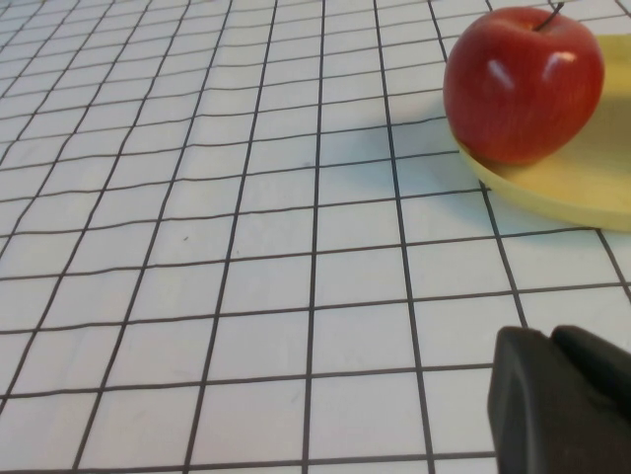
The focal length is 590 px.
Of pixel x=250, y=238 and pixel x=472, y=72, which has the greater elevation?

It's pixel x=472, y=72.

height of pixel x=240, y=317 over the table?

Its height is 0.0 inches.

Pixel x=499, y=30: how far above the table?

It's 3.1 inches up.

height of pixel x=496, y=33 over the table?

It's 3.1 inches up.

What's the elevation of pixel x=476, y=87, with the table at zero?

Its height is 2.3 inches.

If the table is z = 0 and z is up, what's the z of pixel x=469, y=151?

It's 0.6 inches up.

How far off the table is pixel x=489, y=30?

Its height is 3.1 inches.

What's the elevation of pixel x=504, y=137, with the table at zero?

It's 1.4 inches up.

